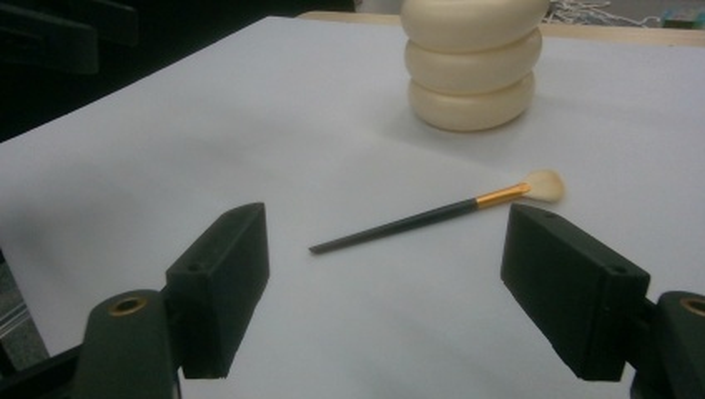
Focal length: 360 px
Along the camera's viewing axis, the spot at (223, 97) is 434 millimetres out.
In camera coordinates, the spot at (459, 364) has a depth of 166 millimetres.
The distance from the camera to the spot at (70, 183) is 355 millimetres.
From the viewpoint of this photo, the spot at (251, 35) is 583 millimetres away.
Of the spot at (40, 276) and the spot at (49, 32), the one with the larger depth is the spot at (40, 276).
